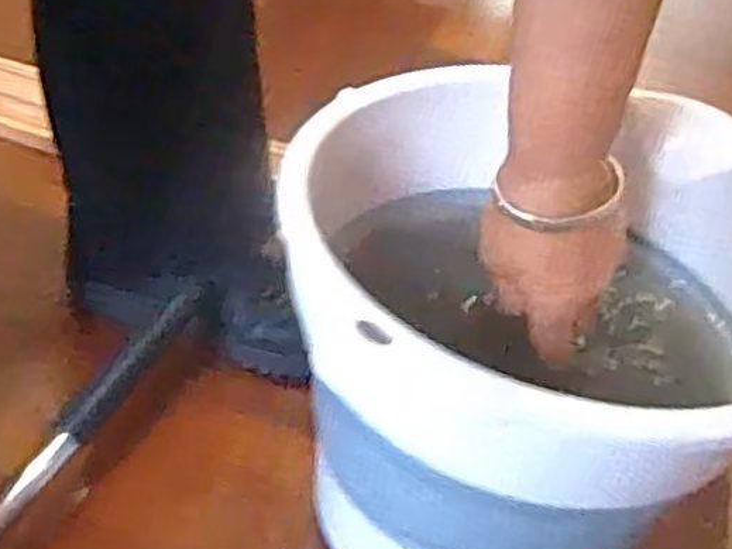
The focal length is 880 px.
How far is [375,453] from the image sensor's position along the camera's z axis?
0.477m

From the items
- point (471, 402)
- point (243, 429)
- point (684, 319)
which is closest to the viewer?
point (471, 402)

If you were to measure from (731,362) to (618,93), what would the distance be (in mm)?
176

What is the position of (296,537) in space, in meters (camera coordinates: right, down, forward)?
(-0.045, 0.169, 0.559)

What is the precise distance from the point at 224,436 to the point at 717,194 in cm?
33.7

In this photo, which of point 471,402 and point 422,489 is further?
point 422,489

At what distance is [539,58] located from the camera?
1.246 ft

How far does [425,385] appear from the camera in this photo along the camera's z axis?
1.166 feet

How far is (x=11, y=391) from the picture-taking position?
2.045 feet

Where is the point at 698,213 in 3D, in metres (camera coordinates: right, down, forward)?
(0.182, -0.033, 0.519)

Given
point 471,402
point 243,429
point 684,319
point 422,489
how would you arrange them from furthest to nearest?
point 243,429 → point 684,319 → point 422,489 → point 471,402

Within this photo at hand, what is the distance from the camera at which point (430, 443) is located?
0.379m

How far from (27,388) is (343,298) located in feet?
1.202

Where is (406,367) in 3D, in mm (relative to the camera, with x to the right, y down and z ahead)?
(15, 38, 355)

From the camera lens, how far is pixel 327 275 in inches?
14.71

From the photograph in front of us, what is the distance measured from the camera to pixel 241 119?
62.2 cm

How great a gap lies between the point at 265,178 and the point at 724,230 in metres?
0.302

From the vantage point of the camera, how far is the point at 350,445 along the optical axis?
0.486m

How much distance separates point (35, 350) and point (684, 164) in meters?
0.459

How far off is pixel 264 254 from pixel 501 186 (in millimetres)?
268

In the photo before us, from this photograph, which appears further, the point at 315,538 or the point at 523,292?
the point at 315,538

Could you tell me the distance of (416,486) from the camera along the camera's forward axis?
0.468 meters

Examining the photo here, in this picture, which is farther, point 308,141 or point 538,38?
point 308,141
